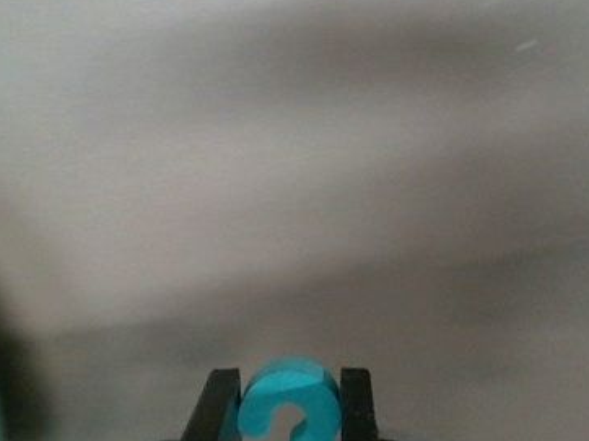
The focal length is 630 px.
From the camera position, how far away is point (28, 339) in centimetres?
22.7

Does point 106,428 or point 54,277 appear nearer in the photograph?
point 54,277

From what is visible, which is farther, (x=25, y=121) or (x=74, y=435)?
(x=74, y=435)

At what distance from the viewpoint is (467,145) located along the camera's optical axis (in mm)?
183

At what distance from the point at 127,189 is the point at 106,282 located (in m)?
0.034

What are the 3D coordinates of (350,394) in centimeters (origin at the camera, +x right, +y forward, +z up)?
(1.3, 14.8, -4.0)

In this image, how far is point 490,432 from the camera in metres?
0.218

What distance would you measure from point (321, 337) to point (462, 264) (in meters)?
0.053

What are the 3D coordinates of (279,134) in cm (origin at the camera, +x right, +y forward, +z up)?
(-0.5, 19.0, 2.6)

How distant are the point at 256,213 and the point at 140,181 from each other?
38 mm

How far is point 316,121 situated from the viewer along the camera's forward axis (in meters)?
0.187

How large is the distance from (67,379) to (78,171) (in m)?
0.078

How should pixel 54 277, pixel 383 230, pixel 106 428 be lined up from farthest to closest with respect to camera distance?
1. pixel 106 428
2. pixel 54 277
3. pixel 383 230

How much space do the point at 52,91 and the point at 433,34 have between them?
0.116 metres

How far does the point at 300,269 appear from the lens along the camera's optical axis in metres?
0.205

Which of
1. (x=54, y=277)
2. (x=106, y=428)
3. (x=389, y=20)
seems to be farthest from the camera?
(x=106, y=428)

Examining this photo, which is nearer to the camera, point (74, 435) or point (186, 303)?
point (186, 303)

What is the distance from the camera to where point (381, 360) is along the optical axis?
8.40 inches

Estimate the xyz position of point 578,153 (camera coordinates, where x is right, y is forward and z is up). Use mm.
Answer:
(83, 180, 20)

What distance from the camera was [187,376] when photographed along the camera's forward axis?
225mm

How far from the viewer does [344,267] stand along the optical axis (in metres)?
0.203

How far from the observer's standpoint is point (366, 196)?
0.633 ft

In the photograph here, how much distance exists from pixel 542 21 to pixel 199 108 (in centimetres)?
10.2
